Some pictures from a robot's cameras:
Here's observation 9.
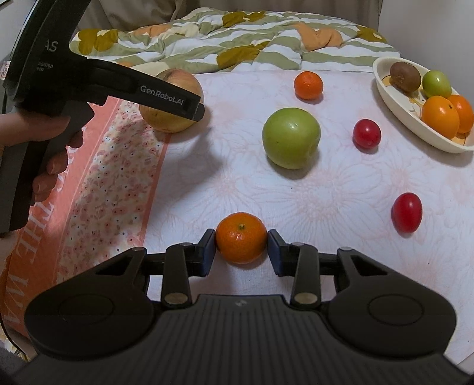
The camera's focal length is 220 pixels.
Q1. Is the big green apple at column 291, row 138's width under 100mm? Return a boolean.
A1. True

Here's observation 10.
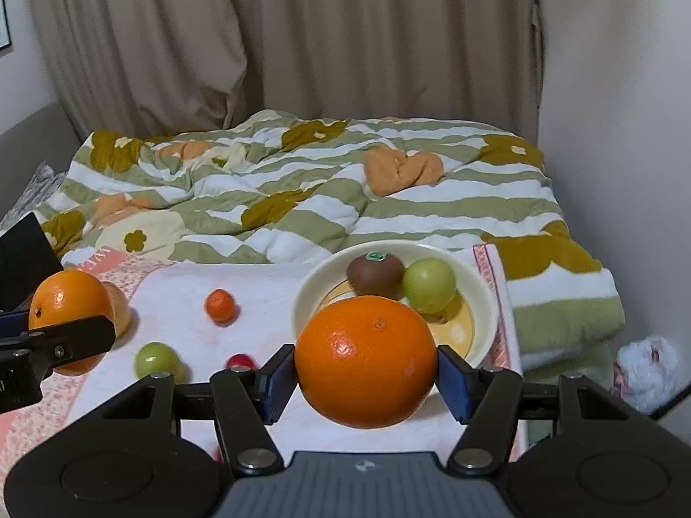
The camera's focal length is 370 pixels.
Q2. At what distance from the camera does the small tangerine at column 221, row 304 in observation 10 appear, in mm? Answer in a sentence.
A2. That's 380mm.

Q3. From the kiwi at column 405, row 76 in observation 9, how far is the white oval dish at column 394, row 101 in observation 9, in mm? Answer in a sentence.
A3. It's about 88mm.

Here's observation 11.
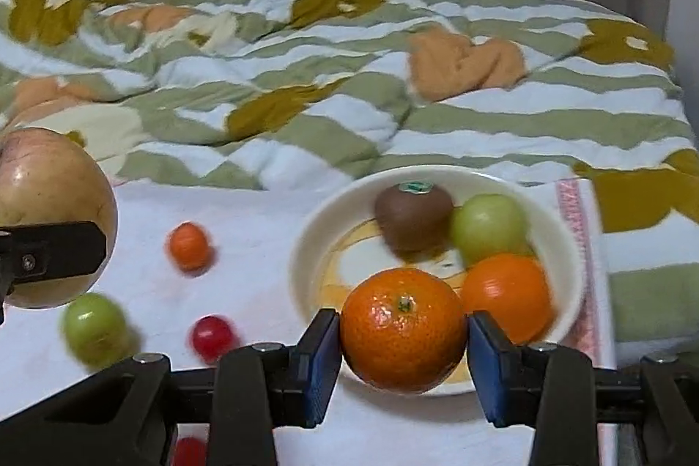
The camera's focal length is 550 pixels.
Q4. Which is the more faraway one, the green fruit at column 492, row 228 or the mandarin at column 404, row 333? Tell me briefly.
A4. The green fruit.

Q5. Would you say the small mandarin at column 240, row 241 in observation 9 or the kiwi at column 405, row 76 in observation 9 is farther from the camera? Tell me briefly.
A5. The kiwi, I'd say.

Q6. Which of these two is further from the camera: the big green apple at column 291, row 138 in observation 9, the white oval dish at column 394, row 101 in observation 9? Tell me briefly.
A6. The white oval dish, I'd say.

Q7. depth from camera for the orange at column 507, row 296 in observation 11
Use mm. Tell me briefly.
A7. Approximately 319mm.

